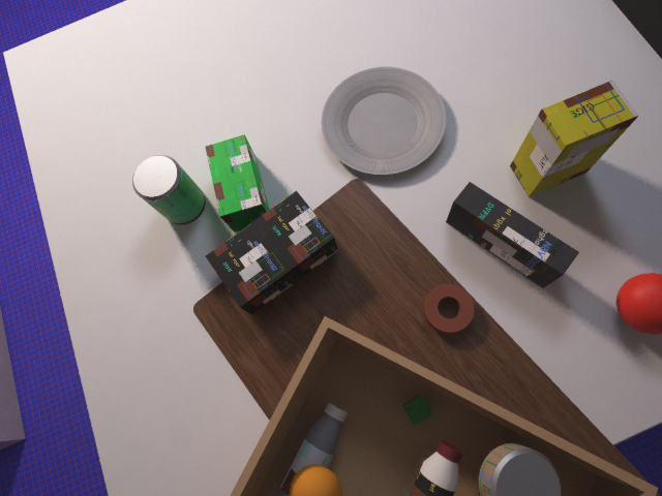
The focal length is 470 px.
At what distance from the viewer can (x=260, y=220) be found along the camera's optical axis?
2.272 ft

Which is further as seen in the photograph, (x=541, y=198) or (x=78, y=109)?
(x=78, y=109)

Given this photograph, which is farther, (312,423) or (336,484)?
(312,423)

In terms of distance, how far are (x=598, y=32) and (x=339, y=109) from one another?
1.526ft

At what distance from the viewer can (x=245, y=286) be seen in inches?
26.14

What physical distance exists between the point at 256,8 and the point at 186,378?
690 millimetres

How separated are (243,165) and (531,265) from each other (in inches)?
17.47

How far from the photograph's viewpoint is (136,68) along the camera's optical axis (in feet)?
2.899

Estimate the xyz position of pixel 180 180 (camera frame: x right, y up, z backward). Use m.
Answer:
(-0.220, 0.099, -0.681)

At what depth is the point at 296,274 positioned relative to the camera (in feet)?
2.279

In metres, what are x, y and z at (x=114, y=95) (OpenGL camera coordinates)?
(-0.404, 0.285, -0.870)

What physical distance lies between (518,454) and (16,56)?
110.8cm

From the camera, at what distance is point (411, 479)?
0.621 meters

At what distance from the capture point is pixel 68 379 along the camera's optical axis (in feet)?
4.894

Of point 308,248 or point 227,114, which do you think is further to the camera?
point 227,114

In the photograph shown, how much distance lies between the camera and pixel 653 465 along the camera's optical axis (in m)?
1.254

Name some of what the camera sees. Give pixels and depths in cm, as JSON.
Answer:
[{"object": "box", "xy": [571, 137], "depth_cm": 58.0}, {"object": "bottle", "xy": [439, 472], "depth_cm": 55.5}, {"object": "block", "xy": [417, 409], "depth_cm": 62.0}]

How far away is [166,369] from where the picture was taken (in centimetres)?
70.4
